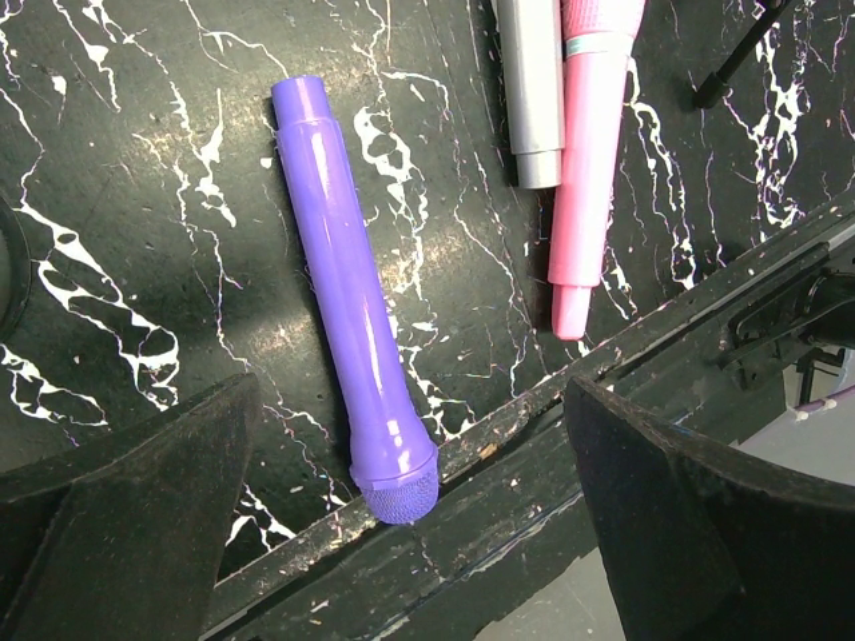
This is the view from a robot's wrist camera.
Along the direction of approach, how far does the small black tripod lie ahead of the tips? about 26.4 cm
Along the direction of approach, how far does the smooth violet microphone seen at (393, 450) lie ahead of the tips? about 4.3 cm
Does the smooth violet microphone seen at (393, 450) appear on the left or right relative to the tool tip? left
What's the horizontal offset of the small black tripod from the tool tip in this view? right 20.0 cm
